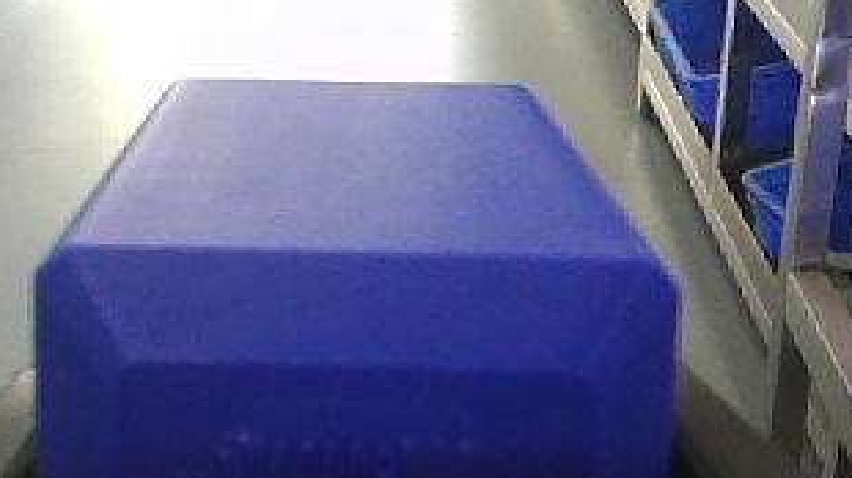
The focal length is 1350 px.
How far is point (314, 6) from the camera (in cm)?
351.6
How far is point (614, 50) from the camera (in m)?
3.14
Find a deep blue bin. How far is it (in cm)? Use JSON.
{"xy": [325, 292], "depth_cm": 9.2}
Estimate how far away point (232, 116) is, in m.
0.12
